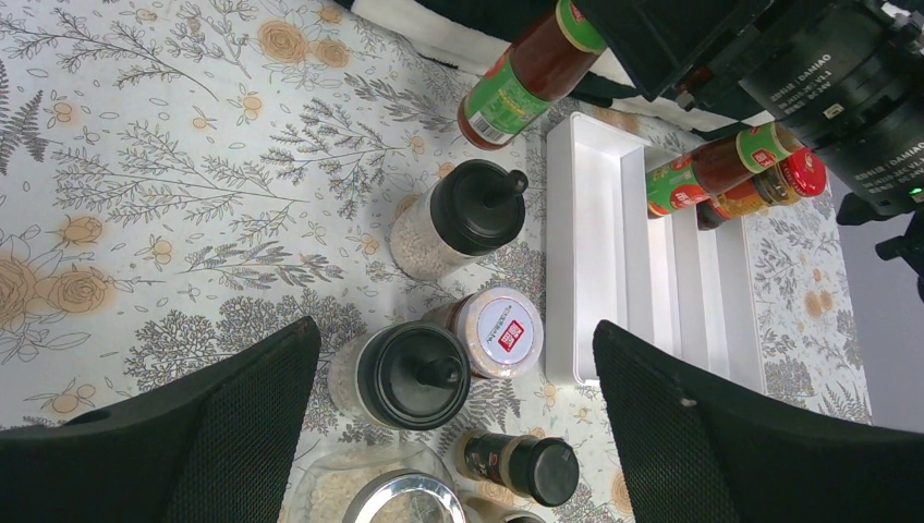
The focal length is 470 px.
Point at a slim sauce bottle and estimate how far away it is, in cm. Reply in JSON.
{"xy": [540, 68], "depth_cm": 30.8}
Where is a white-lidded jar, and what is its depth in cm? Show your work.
Pixel: (491, 318)
Edges: (472, 294), (505, 377)
Size in pixels = √((505 − 472)² + (377 − 294)²) = 89 px
True size ≈ 5.8 cm
Distance = focal length × true size / size in pixels = 470 × 5.8 / 89 = 30.6 cm
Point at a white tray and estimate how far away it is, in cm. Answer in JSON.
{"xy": [653, 275], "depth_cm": 52.6}
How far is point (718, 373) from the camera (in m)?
0.54
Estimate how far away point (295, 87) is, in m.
0.38
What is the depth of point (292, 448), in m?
0.12
